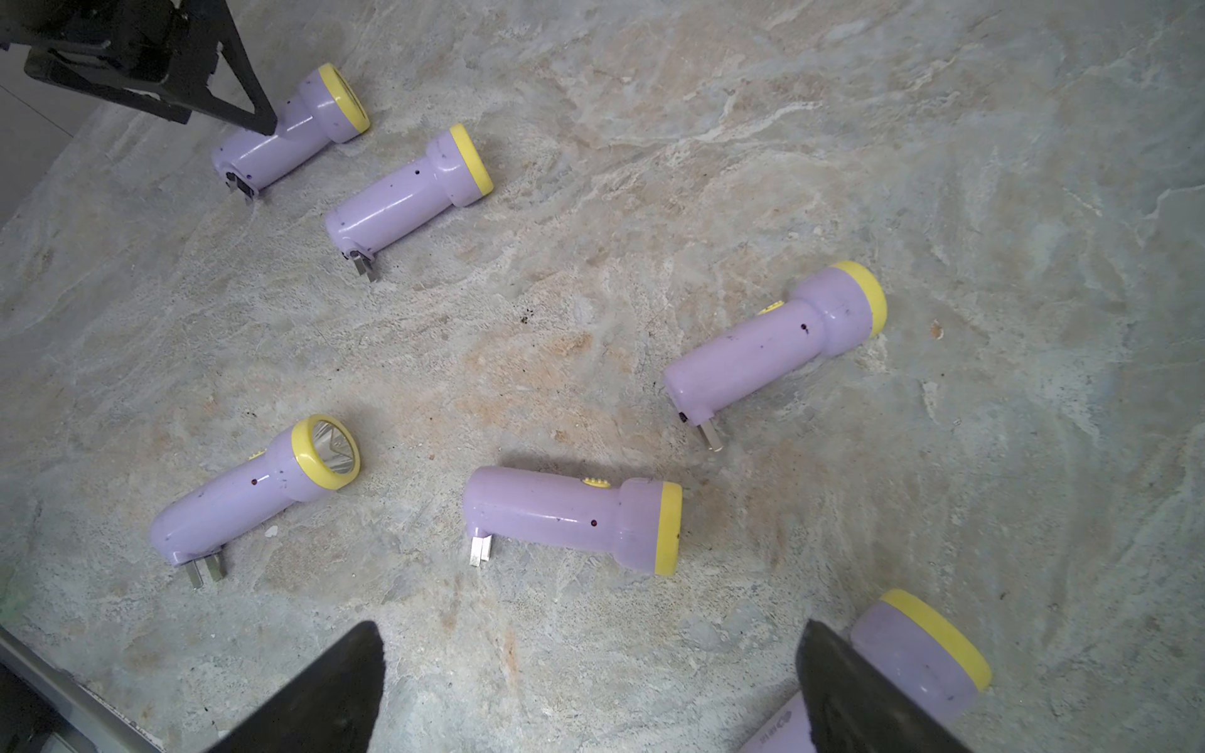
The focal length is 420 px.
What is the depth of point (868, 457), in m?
0.249
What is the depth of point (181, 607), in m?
0.284
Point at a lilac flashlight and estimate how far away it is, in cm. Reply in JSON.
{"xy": [830, 315], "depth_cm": 23.4}
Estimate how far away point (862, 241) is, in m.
0.287
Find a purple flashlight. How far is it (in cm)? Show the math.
Pixel: (445, 179)
Endpoints: (342, 253), (478, 153)
Size in pixels = sqrt((478 - 342)^2 + (253 - 153)^2) = 169 px
Real size ≈ 12.3 cm
Distance = focal length * real size / size in pixels = 420 * 12.3 / 169 = 30.6 cm
